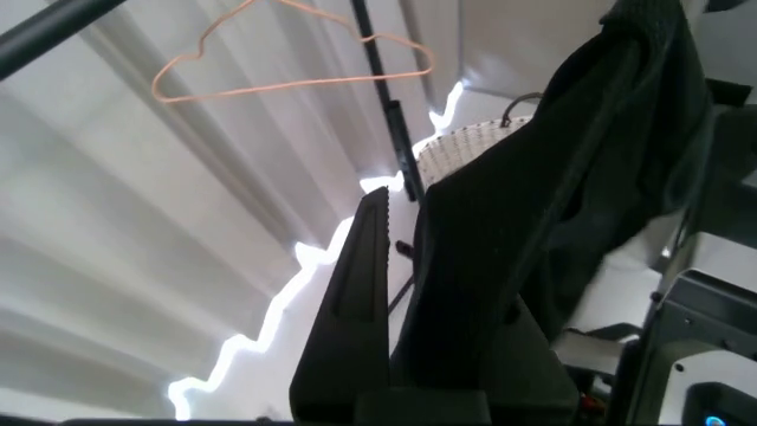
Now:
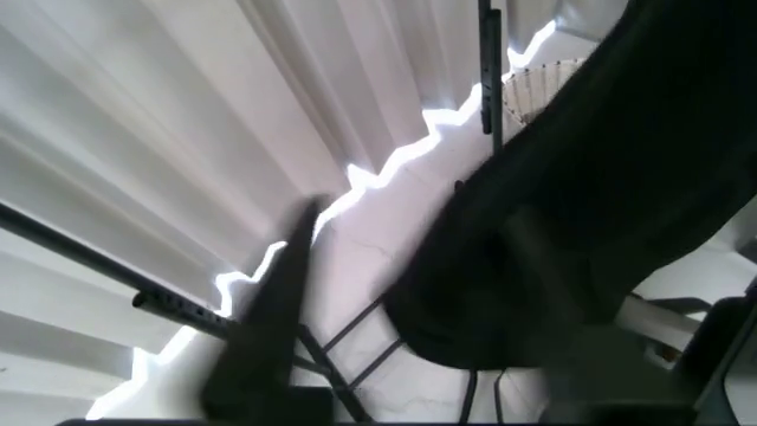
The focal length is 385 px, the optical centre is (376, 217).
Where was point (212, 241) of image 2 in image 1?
[159, 351]
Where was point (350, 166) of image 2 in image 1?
[297, 246]
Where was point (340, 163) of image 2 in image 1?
[285, 245]
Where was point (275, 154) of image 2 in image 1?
[216, 249]
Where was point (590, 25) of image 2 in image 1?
[493, 83]
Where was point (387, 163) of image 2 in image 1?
[334, 237]
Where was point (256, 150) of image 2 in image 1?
[195, 250]
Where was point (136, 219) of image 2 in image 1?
[69, 346]
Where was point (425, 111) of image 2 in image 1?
[362, 181]
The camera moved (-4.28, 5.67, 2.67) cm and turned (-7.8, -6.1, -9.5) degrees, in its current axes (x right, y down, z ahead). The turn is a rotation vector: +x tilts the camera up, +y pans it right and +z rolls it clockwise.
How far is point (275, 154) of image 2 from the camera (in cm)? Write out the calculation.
Same point in image 1: (216, 249)
Lens distortion: small
With the camera's turn undone = (216, 249) rotated by (7.8, 6.1, 9.5) degrees = (263, 174)
Disparity in y = 174 − 154 = 20 px
Pixels from centre = 174 − 217 = -43 px
Depth = (focal length × move down − pixels from centre × move ahead) ÷ disparity = (385 × 5.67 − (-43) × 2.67) ÷ 20 = (2182.95 − (-114.81)) ÷ 20 = 2297.76 ÷ 20 = 114.9 cm
